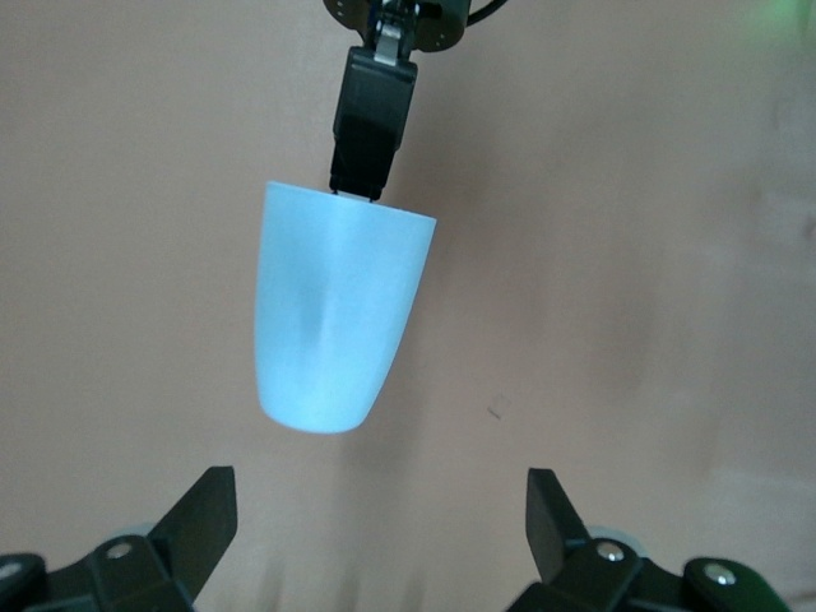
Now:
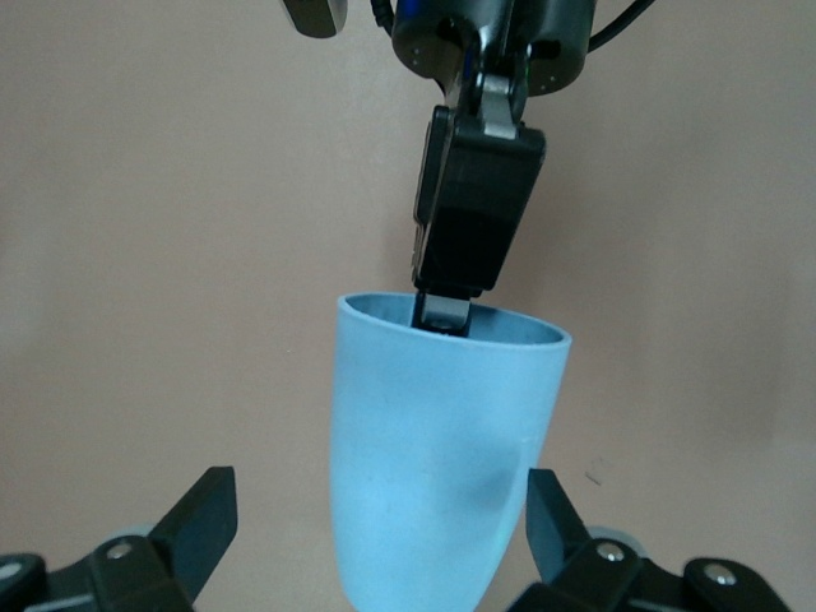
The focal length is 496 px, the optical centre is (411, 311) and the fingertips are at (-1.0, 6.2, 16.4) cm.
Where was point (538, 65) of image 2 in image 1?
[429, 24]
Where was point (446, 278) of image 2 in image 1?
[351, 175]
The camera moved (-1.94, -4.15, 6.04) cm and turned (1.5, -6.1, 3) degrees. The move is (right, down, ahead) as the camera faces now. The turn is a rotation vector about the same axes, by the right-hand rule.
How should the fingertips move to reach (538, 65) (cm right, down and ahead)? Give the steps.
In image 1: (429, 24)
Lens distortion: small
Without the rotation = (429, 24) rotated by (-1.5, 6.1, -3) degrees = (467, 37)
Shift in x = 467 − 538 = -71 px
Pixels from centre = 467 − 411 = 56 px
Depth = (focal length × move right − pixels from centre × move ahead) ÷ shift = (496 × (-1.94) − 56 × 6.04) ÷ (-71) = (-962.24 − 338.24) ÷ (-71) = -1300.48 ÷ (-71) = 18.3 cm
Right of the camera = (x − centre x) × depth ÷ focal length = (538 − 411) × 18.3 ÷ 496 = 4.7 cm
Down from the camera = (y − centre y) × depth ÷ focal length = (65 − 311) × 18.3 ÷ 496 = -9.1 cm
Offset = (right, down, depth) − fingertips = (4.7, -9.1, 18.3) − (-1.0, 6.2, 16.4) = (5.7, -15.3, 1.9) cm
Is that point where the fingertips would close? no
